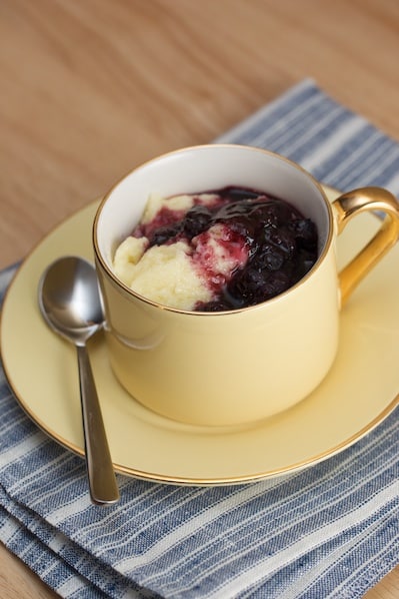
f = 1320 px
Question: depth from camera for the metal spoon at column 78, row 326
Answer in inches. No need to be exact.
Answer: 20 inches

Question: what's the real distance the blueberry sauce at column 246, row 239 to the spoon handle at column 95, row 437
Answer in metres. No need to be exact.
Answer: 0.09 metres

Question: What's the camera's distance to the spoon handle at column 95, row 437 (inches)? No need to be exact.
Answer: 18 inches

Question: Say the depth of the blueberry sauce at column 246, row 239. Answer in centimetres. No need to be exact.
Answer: 46 centimetres

